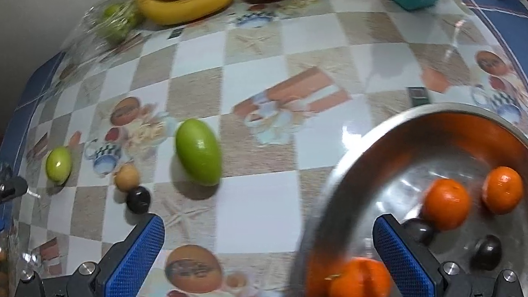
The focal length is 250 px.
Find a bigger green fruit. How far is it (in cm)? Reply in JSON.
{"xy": [195, 141], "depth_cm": 18.2}
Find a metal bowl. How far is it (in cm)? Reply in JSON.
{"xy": [427, 143], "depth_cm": 16.2}
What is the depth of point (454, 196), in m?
0.124
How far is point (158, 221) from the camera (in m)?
0.102
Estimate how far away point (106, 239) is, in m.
0.199
